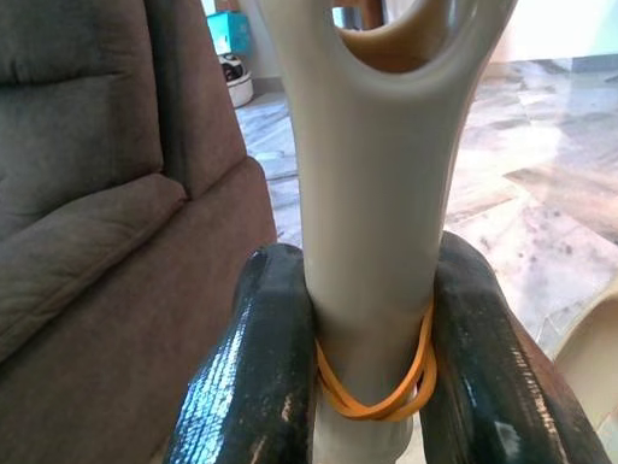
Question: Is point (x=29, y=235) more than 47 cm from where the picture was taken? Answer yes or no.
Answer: Yes

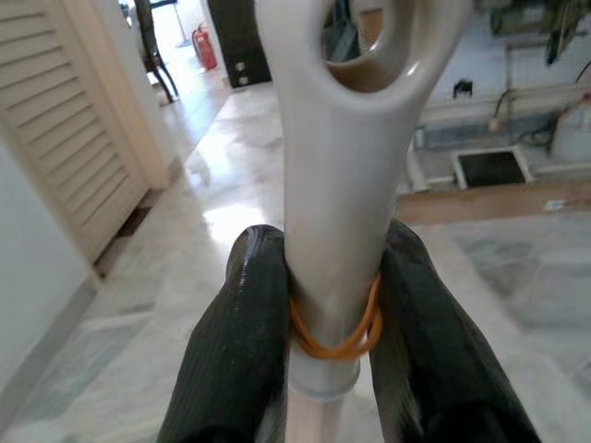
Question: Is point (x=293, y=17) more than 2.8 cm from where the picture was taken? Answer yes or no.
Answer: Yes

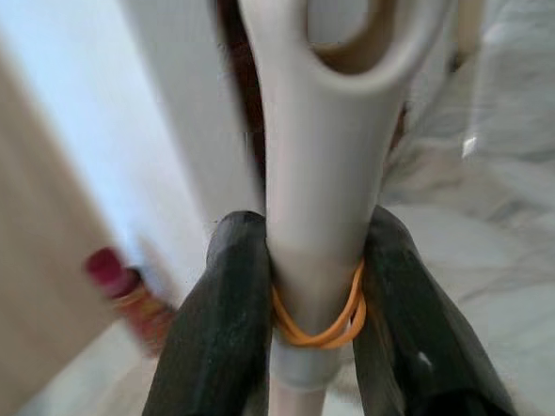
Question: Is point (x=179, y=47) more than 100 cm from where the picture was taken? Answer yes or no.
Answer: No

